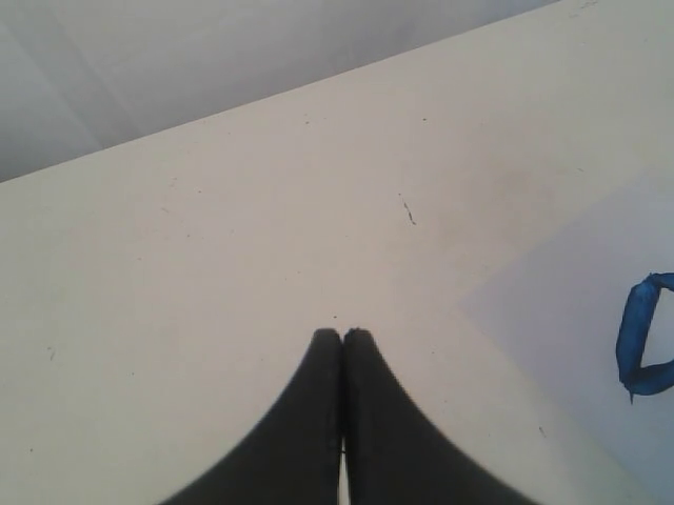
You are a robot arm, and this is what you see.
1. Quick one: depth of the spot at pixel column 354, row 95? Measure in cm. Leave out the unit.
64
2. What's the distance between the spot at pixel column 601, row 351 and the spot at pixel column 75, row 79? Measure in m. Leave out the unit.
0.64
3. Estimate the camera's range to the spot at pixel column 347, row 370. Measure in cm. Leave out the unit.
9
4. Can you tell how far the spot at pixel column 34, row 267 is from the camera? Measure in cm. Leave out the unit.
55
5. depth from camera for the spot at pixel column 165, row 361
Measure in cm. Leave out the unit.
42
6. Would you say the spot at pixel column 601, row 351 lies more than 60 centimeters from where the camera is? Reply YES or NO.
NO.
